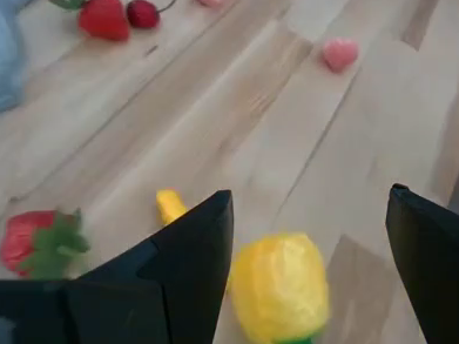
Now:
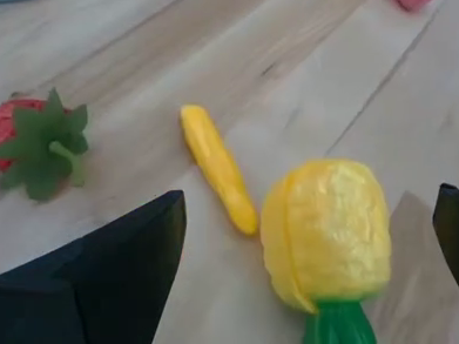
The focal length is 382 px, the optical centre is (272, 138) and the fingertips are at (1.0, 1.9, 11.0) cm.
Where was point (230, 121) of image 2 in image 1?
[198, 197]
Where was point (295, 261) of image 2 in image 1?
[259, 316]
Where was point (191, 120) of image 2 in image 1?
[166, 205]
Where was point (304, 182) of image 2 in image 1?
[261, 257]
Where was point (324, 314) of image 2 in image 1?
out of view
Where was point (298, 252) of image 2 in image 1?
[260, 310]
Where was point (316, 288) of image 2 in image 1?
[276, 334]
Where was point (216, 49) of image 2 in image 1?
[179, 132]
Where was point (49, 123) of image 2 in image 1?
[57, 233]
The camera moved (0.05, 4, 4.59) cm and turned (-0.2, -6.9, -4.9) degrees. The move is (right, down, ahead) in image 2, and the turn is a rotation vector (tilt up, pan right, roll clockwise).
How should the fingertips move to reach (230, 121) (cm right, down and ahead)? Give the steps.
Match in image 1: (198, 197)
Lens distortion: small
With the camera's turn undone = (198, 197) rotated by (0.2, 6.9, 4.9) degrees = (240, 190)
Parallax in y = 190 - 121 = 69 px
Pixels from centre = 190 - 138 = 52 px
Depth = (focal length * move down - pixels from centre * move ahead) / parallax = (382 * 4 - 52 * 4.59) / 69 = (1528 - 238.68) / 69 = 1289.32 / 69 = 18.7 cm
Right of the camera = (x - centre x) * depth / focal length = (230 - 272) * 18.7 / 382 = -2.1 cm
Down from the camera = (y - centre y) * depth / focal length = (121 - 138) * 18.7 / 382 = -0.8 cm
Offset = (right, down, depth) - fingertips = (-2.1, -0.8, 18.7) - (1.0, 1.9, 11.0) = (-3.1, -2.7, 7.7) cm
Between the fingers? no
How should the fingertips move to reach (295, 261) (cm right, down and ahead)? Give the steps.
Match in image 1: (259, 316)
Lens distortion: small
With the camera's turn undone = (259, 316) rotated by (0.2, 6.9, 4.9) degrees = (290, 315)
Parallax in y = 315 - 261 = 54 px
Pixels from centre = 315 - 138 = 177 px
Depth = (focal length * move down - pixels from centre * move ahead) / parallax = (382 * 4 - 177 * 4.59) / 54 = (1528 - 812.43) / 54 = 715.57 / 54 = 13.3 cm
Right of the camera = (x - centre x) * depth / focal length = (295 - 272) * 13.3 / 382 = 0.8 cm
Down from the camera = (y - centre y) * depth / focal length = (261 - 138) * 13.3 / 382 = 4.3 cm
Offset = (right, down, depth) - fingertips = (0.8, 4.3, 13.3) - (1.0, 1.9, 11.0) = (-0.2, 2.4, 2.3) cm
Between the fingers? no
